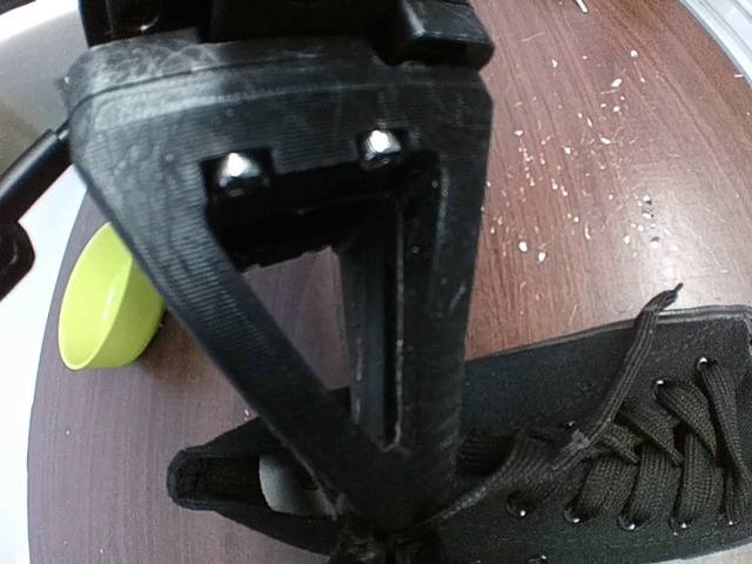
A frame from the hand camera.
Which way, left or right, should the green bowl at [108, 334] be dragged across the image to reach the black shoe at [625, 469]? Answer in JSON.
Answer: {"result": "right"}
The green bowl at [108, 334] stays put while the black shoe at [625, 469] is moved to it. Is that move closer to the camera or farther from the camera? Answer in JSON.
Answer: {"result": "farther"}
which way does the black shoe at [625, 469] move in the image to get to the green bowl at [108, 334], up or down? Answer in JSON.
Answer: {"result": "up"}
